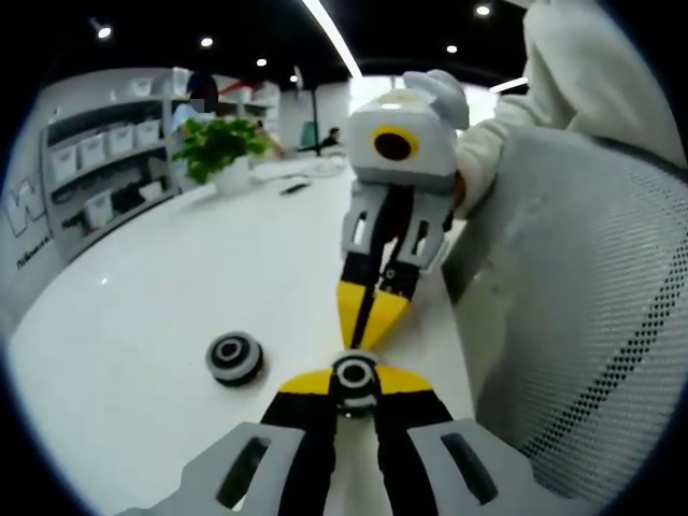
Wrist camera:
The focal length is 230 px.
Prompt: Looking at this photo, what's the depth of the spot at pixel (286, 126)? Tell me briefly.
Response: About 427.5 cm from the camera.

Prompt: Give me the depth of the spot at pixel (530, 368). Tell me briefly.
Response: About 10.6 cm.

Prompt: I'd like to know the distance between the spot at pixel (435, 328) and the spot at pixel (530, 368). Tell me briefly.
Response: Estimated: 8.6 cm.

Prompt: Which of these two is further from the camera: the spot at pixel (450, 170), the spot at pixel (477, 273)? Answer in a sentence.
Response: That would be the spot at pixel (477, 273).

